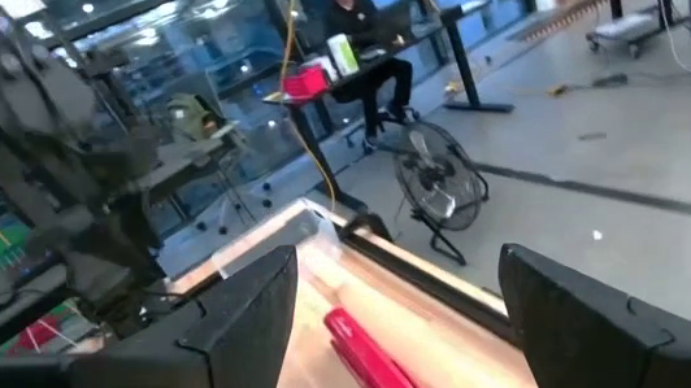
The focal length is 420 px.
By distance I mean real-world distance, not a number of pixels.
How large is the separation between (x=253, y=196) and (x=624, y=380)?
12.351 feet

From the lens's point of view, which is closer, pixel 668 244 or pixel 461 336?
pixel 461 336

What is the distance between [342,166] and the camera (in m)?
3.439

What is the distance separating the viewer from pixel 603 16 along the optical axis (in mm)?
4136

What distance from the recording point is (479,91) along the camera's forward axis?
375.9 centimetres

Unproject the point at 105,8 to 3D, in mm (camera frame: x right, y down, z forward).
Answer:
(-1888, -1467, 3343)

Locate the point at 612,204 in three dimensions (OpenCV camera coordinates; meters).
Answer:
(1.192, 0.046, 1.806)

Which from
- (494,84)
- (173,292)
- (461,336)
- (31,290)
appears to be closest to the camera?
(461,336)

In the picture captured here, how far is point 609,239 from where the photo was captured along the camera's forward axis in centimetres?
164.5

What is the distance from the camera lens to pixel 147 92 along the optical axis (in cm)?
354.6

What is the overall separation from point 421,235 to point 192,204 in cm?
238.7

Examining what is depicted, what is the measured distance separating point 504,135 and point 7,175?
278.8 centimetres

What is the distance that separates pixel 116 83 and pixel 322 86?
1.190 m

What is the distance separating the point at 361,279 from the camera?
0.644 m

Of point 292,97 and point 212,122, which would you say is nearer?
point 292,97

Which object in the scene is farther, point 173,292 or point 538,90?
point 538,90

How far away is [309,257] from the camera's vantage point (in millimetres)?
768

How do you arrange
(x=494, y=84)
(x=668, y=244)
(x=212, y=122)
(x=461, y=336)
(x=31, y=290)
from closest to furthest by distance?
(x=461, y=336) < (x=31, y=290) < (x=668, y=244) < (x=212, y=122) < (x=494, y=84)

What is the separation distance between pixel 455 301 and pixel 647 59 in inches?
131.92

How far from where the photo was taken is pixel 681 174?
1.781 meters

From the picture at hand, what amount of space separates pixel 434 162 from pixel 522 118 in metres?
1.332

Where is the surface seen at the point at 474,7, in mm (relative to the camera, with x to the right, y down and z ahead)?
(903, -1307, 2857)

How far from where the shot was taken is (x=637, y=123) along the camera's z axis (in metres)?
2.277
